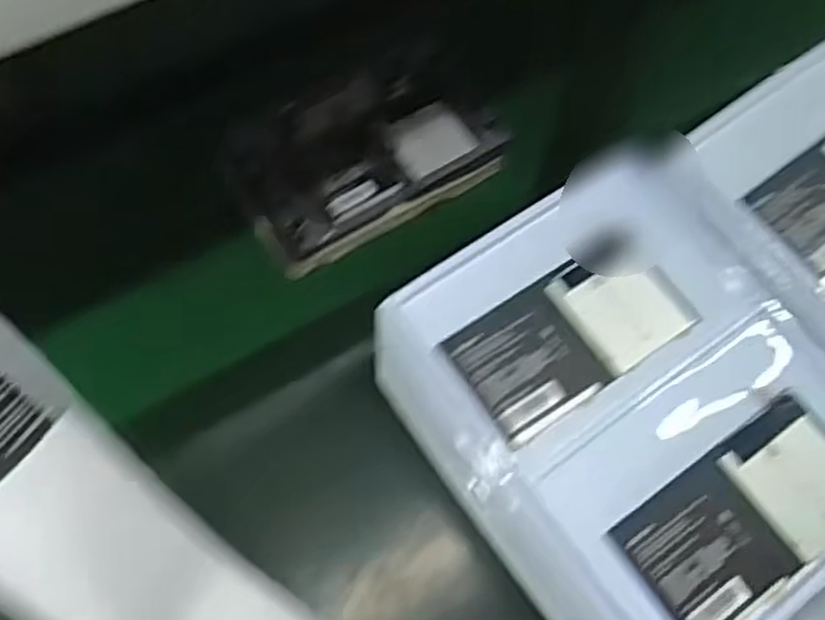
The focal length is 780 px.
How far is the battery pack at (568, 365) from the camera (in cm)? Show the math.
Opposite edges: (480, 402), (665, 278)
Real size: about 15.8 cm
Apparent size = sqrt((665 - 480)^2 + (402 - 278)^2) = 223 px
Depth = focal length * real size / apparent size = 780 * 15.8 / 223 = 55.3 cm
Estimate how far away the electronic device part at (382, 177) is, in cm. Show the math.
Opposite edges: (255, 235), (488, 111)
Real size: about 26.4 cm
Apparent size = sqrt((488 - 255)^2 + (235 - 111)^2) = 264 px
Depth = focal length * real size / apparent size = 780 * 26.4 / 264 = 78.0 cm
